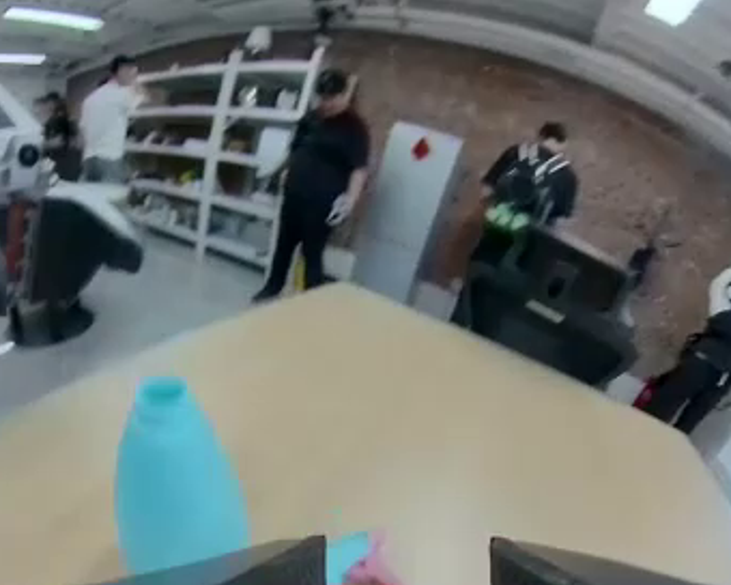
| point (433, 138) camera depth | 8.0 ft |
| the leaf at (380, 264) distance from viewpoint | Leaf not found |
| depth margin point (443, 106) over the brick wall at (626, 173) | 2.2 ft |
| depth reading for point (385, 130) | 10.6 ft |
